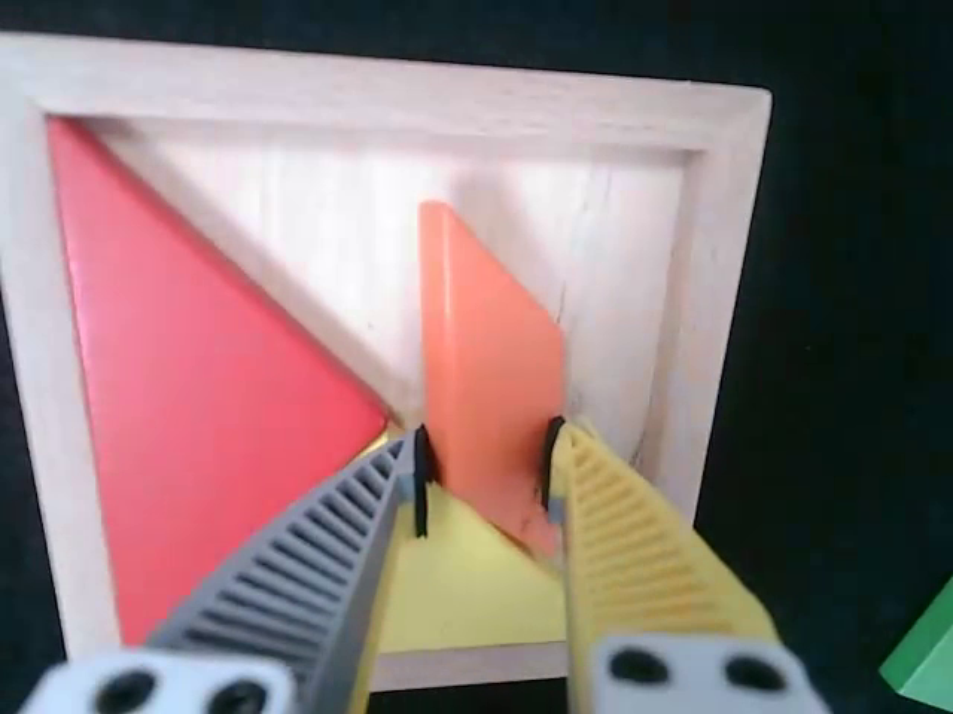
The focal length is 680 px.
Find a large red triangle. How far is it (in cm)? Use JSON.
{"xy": [180, 403], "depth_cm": 11.9}
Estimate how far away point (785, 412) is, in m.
0.14
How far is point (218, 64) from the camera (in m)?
0.11
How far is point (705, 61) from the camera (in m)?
0.11
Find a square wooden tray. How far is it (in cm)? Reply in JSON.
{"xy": [374, 89], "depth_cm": 11.0}
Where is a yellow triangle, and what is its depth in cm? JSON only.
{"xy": [463, 582], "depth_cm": 13.9}
